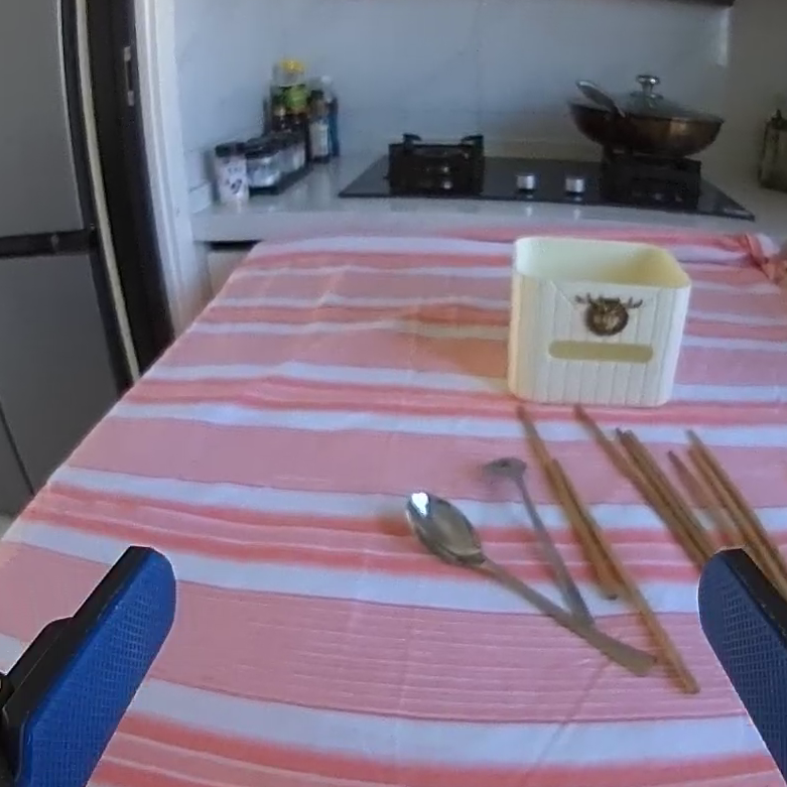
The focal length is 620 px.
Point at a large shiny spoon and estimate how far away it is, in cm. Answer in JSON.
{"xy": [437, 520], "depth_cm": 42.8}
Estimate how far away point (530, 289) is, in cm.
53.0
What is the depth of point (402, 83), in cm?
140.2
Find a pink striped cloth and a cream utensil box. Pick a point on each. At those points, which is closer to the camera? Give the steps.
Pink striped cloth: at (353, 734), depth: about 28.9 cm
Cream utensil box: at (600, 311), depth: about 52.7 cm
Comparison: 28.9 < 52.7
Answer: pink striped cloth
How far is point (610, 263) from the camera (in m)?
0.628
